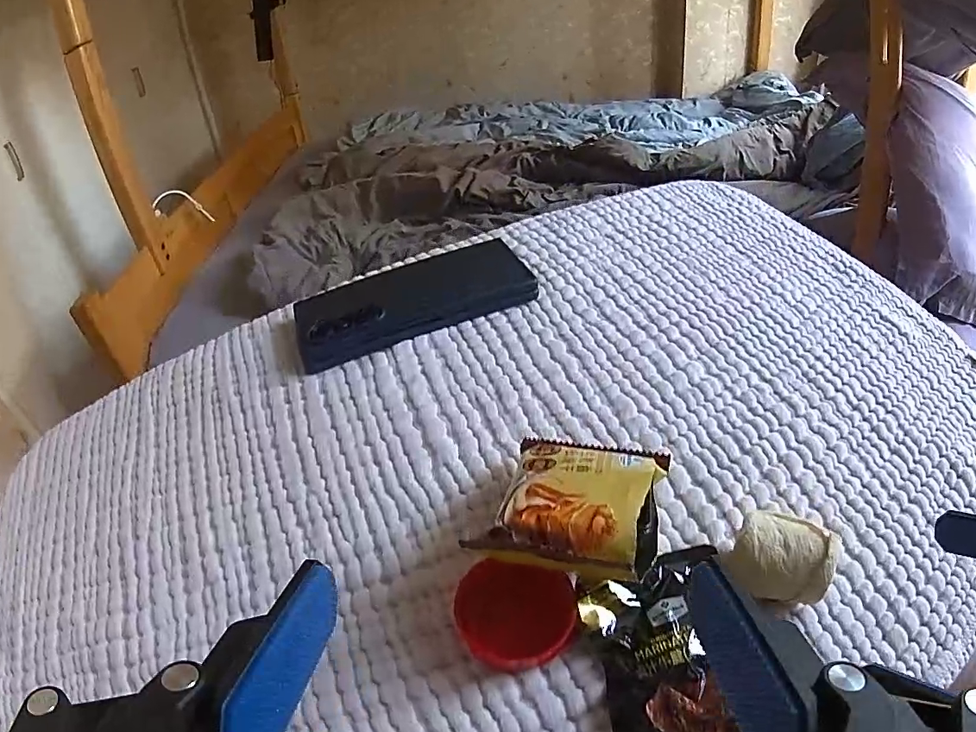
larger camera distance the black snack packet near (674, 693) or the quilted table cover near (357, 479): quilted table cover
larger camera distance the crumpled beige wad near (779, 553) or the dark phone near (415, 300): dark phone
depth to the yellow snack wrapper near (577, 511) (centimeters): 18.3
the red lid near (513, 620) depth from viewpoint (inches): 7.6
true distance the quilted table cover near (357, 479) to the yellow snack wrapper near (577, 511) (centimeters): 12.2
